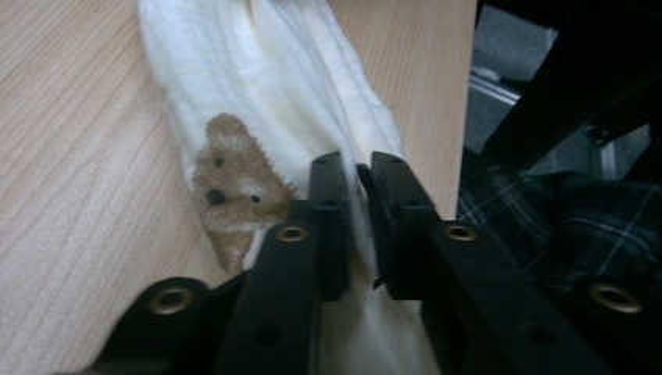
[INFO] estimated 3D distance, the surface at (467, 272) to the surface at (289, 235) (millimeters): 36
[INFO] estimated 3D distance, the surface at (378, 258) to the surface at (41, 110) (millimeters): 113
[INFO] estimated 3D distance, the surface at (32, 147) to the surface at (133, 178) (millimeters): 30
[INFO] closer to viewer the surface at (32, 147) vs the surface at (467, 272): surface at (467, 272)
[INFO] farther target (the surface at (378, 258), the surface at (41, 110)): surface at (41, 110)
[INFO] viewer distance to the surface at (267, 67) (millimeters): 102
